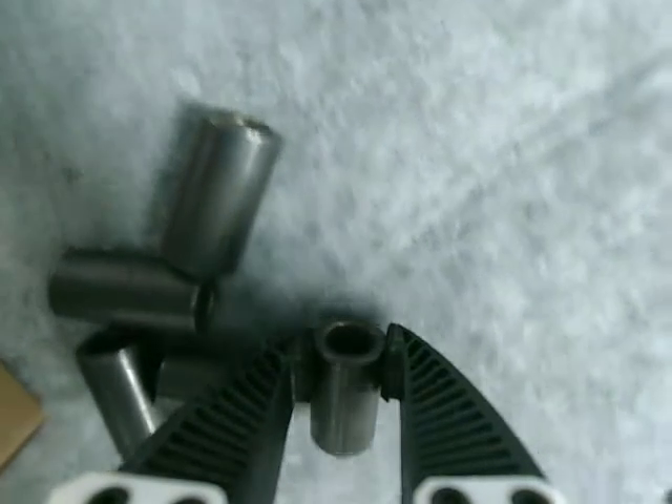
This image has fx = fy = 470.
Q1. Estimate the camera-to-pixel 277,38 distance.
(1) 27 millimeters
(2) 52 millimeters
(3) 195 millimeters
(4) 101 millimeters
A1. 4

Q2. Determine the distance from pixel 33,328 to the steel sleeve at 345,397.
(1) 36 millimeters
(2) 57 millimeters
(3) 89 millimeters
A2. 3

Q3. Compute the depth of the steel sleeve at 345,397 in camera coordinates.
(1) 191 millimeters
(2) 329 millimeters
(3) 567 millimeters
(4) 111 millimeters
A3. 4

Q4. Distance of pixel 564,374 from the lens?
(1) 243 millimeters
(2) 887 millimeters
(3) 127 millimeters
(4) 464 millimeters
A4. 3

